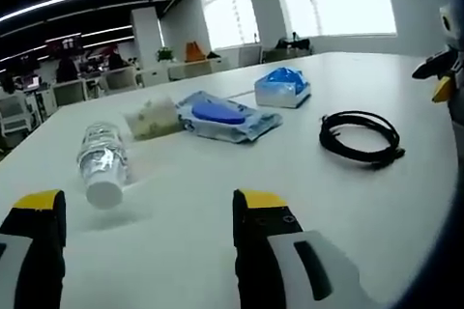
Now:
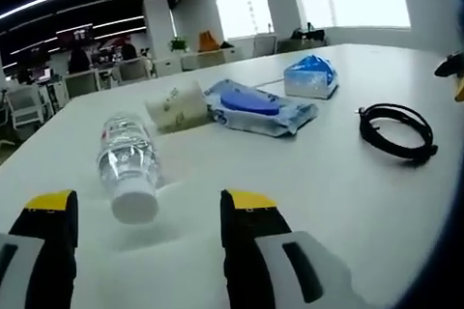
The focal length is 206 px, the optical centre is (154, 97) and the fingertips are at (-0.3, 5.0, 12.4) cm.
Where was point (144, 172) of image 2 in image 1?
[113, 169]
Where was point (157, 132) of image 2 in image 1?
[133, 139]
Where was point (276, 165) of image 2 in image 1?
[233, 167]
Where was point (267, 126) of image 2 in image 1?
[230, 133]
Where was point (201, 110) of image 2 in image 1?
[173, 120]
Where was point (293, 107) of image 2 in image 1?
[258, 116]
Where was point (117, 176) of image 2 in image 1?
[93, 171]
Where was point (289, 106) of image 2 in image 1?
[255, 115]
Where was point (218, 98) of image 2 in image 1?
[190, 109]
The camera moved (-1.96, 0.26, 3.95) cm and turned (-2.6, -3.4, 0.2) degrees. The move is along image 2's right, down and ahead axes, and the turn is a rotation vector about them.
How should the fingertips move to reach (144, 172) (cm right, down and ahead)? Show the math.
Match in image 1: (113, 169)
Lens distortion: too large to triangulate
Depth by eye ≈ 14.6 cm
Right of the camera ≈ -0.8 cm
Down from the camera ≈ 5.6 cm
From the fingertips = (right, down, depth) − fingertips = (-0.8, 5.6, 14.6) − (-0.3, 5.0, 12.4) = (-0.5, 0.6, 2.2) cm
Would the fingertips close on that exact spot? no
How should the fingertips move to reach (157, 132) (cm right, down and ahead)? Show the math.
Match in image 1: (133, 139)
Lens distortion: small
Corrected for the turn = (133, 139) rotated by (2.6, 3.4, -0.2) degrees = (146, 129)
Parallax in x = 146 − 157 = -11 px
Pixels from centre = 146 − 154 = -8 px
Depth = (focal length × move right − pixels from centre × move ahead) / parallax = (206 × (-1.96) − (-8) × 3.95) / (-11) = (-403.76 − (-31.6)) / (-11) = -372.16 / (-11) = 33.8 cm
Right of the camera ≈ 0.4 cm
Down from the camera ≈ 5.9 cm
From the fingertips = (right, down, depth) − fingertips = (0.4, 5.9, 33.8) − (-0.3, 5.0, 12.4) = (0.7, 0.9, 21.4) cm
Would the fingertips close on that exact spot? no
